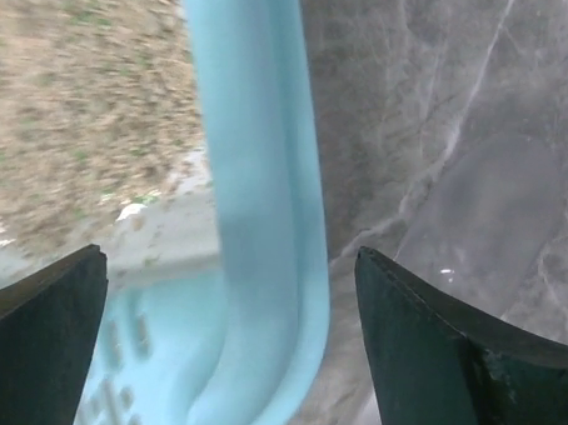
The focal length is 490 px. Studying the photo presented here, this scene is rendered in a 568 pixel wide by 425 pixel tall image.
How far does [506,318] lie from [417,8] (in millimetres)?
189

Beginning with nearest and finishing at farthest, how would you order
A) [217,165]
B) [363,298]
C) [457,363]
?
[457,363] → [363,298] → [217,165]

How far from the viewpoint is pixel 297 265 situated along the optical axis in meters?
0.190

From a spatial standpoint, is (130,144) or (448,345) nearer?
(448,345)

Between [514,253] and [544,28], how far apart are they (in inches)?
5.12

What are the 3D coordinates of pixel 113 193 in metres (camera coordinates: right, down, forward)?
(-0.105, -0.012, 0.293)

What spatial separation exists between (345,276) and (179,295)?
0.409 feet

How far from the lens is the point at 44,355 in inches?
4.09

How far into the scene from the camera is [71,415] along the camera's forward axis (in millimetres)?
121

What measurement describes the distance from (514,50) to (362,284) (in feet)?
0.685

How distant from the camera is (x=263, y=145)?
170 millimetres

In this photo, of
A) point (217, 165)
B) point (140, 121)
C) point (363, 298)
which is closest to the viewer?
point (363, 298)

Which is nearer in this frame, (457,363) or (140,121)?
(457,363)

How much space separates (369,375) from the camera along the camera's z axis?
30.6cm

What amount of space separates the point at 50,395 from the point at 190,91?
0.691 ft

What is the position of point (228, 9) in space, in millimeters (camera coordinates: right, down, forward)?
(-18, -64, 151)

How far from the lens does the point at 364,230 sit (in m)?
0.297

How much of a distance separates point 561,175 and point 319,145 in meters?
0.140

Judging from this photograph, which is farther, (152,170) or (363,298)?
(152,170)

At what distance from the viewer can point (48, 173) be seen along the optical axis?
28.3 centimetres

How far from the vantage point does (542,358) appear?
7.3 centimetres

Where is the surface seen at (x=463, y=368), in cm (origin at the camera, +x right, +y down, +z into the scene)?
(2.8, 2.4, 7.9)

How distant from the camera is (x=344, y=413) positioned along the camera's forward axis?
1.010ft
